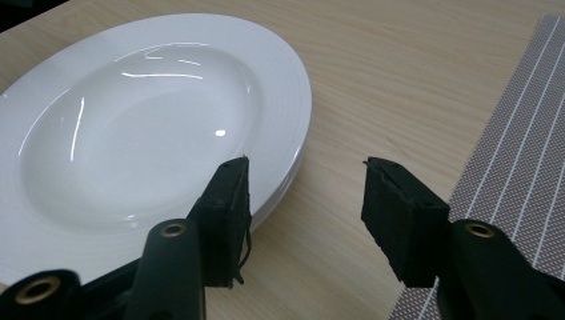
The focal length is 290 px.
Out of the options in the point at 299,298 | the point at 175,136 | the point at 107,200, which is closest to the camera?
the point at 299,298

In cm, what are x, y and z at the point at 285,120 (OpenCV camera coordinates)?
(0.2, -2.3, 17.0)

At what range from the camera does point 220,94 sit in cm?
22.8

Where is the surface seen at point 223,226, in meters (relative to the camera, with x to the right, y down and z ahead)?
(-0.014, 0.016, 0.071)

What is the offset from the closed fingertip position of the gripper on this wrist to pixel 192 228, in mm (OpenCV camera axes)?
(-30, 10, -44)

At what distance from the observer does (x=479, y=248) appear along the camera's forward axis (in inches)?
2.40

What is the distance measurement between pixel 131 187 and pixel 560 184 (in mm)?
281

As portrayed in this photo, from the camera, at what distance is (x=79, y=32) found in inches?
13.33

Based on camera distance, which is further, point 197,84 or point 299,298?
point 197,84

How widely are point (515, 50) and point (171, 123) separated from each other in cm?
31.2

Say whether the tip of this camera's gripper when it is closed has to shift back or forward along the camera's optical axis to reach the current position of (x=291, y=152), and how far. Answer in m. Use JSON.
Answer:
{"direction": "forward", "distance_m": 0.045}

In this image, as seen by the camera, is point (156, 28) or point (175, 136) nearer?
point (175, 136)

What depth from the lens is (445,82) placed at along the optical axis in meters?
0.248

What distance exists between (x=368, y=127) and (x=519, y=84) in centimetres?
13.6

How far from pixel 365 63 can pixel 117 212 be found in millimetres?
236

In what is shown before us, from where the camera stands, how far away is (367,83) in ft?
0.832

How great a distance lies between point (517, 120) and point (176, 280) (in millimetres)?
263

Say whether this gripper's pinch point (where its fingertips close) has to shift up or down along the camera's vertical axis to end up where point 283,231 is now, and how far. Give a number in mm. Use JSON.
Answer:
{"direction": "down", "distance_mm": 39}

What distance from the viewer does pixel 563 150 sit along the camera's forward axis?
20.1 centimetres

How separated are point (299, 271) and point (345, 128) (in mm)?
114

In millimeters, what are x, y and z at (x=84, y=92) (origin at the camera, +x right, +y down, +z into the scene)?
(-150, -51, 219)

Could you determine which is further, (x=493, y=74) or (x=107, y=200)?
(x=493, y=74)

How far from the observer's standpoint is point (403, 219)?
0.073 metres

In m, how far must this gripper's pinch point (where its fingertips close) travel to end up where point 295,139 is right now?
0.052

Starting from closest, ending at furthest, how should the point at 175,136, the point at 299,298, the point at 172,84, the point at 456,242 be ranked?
the point at 456,242 < the point at 299,298 < the point at 175,136 < the point at 172,84

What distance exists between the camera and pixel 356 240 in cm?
17.6

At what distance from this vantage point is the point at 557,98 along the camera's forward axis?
0.228m
